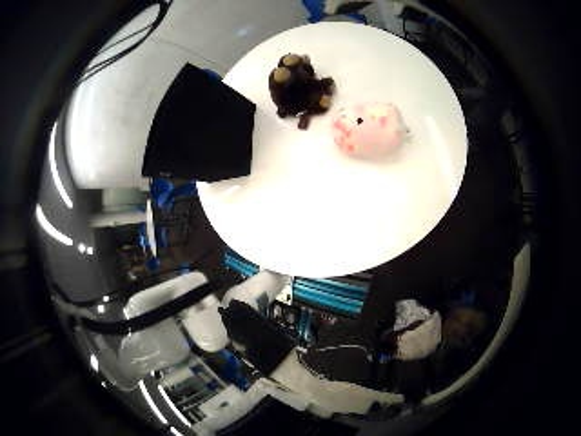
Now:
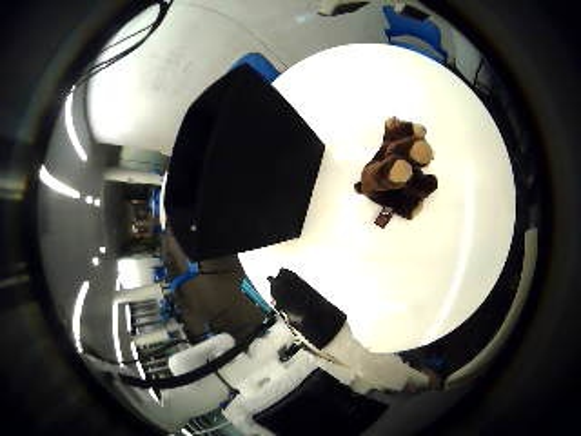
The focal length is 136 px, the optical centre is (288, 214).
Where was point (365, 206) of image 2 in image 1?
[290, 124]
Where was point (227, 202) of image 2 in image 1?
[181, 122]
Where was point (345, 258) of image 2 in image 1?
[289, 169]
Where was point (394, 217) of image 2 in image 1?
[314, 120]
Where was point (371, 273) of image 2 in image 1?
[314, 169]
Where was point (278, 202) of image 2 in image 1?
[219, 133]
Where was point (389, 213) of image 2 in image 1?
[306, 117]
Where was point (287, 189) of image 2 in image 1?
[225, 126]
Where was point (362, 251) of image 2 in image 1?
[299, 156]
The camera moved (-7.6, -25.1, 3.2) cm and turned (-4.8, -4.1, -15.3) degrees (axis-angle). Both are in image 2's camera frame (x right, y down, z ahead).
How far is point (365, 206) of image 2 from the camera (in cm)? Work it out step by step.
Same point in image 1: (290, 124)
Lens distortion: too large to triangulate
Estimated depth ≈ 28.7 cm
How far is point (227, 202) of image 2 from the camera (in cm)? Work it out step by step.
Same point in image 1: (181, 122)
Lens distortion: too large to triangulate
Estimated depth ≈ 16.5 cm
